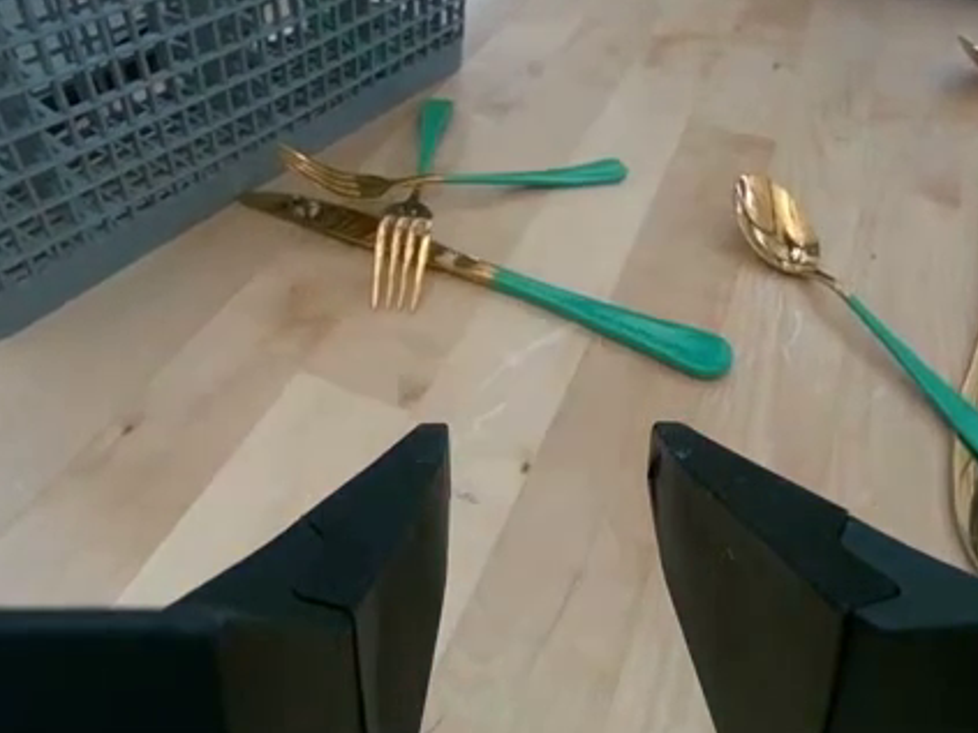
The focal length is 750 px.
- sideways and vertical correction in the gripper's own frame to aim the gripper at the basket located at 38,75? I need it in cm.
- 16.2 cm to the left / 5.3 cm up
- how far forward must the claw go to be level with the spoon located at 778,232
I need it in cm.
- 22.6 cm
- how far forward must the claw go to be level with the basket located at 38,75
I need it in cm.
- 17.4 cm
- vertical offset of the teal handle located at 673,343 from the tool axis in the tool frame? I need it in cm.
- 4.4 cm down
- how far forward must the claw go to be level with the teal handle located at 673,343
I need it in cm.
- 17.0 cm
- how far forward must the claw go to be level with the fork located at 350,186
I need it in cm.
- 24.9 cm
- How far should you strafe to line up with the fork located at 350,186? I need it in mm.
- 69 mm to the left
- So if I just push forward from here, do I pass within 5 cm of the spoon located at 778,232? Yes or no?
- no
